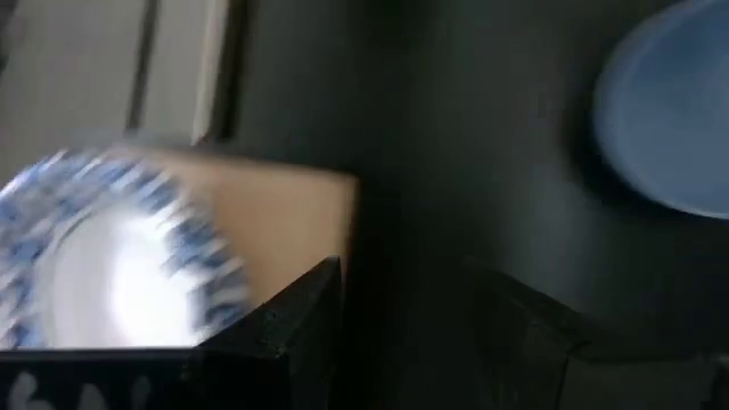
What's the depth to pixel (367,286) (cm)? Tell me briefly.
37.1 cm or so.
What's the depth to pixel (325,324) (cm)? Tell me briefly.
8.4 cm or so.
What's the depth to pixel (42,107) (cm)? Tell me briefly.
49.2 cm or so.
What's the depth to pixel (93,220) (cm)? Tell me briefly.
23.8 cm or so.
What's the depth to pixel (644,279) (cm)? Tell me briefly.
30.8 cm or so.
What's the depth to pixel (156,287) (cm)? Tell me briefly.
25.8 cm or so.
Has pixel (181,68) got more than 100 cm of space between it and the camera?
No.
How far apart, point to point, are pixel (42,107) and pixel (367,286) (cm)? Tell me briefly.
50.2 cm
